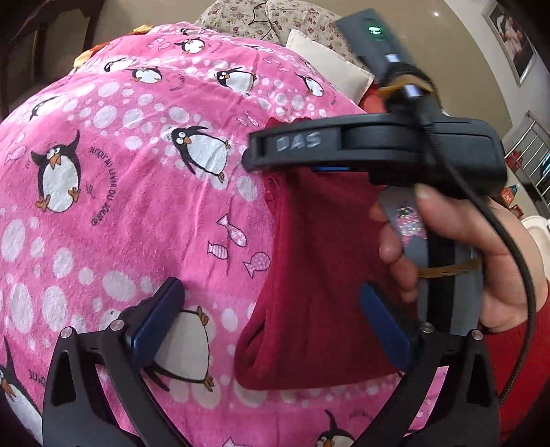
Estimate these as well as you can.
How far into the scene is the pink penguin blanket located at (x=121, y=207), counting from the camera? about 98 millimeters
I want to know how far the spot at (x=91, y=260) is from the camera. about 76 millimeters
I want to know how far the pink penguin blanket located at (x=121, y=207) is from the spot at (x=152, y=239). about 28 millimeters
